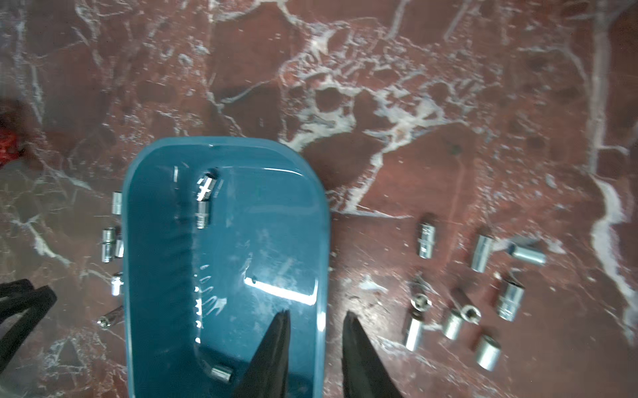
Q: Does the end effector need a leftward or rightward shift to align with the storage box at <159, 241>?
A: left
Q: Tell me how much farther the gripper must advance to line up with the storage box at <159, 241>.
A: ~9.9 centimetres
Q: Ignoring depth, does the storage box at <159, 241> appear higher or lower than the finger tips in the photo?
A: higher
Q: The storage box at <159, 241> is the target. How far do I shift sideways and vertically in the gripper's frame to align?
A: left by 14.1 centimetres / down by 3.7 centimetres
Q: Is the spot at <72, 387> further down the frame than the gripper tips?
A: yes
